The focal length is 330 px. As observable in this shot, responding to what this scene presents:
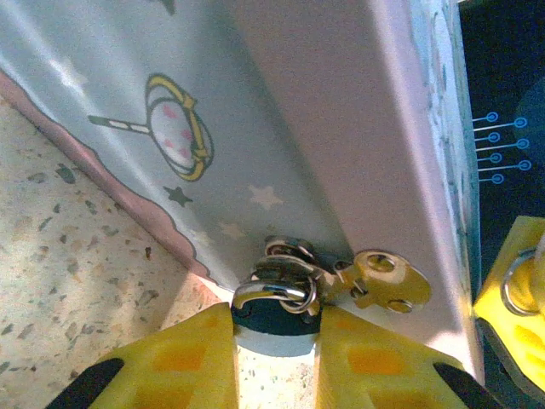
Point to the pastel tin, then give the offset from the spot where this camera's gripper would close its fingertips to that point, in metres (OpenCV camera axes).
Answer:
(256, 112), offset (-0.003, -0.047, -0.047)

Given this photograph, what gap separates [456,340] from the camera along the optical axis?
0.256 ft

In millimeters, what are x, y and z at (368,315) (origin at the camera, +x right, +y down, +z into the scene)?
(24, 28, 83)

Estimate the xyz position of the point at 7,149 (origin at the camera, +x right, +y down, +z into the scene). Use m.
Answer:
(-0.054, -0.011, 0.067)

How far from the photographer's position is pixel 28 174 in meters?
0.07

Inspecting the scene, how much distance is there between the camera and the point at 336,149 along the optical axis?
48mm

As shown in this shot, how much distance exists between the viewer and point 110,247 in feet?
0.27

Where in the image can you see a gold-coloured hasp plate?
(387,282)

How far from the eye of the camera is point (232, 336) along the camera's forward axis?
76 millimetres

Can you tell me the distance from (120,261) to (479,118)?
0.67 metres

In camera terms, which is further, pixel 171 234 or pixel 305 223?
pixel 171 234

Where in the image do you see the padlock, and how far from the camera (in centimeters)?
(274, 314), 8.2 centimeters

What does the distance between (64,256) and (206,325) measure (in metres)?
0.04

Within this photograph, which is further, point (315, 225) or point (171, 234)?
point (171, 234)

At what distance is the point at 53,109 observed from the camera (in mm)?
64

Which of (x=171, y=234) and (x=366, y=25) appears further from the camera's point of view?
(x=171, y=234)

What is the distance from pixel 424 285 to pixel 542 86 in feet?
2.18

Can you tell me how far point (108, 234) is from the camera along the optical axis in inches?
3.28

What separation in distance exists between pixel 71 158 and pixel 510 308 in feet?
0.35

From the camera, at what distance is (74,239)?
0.250ft
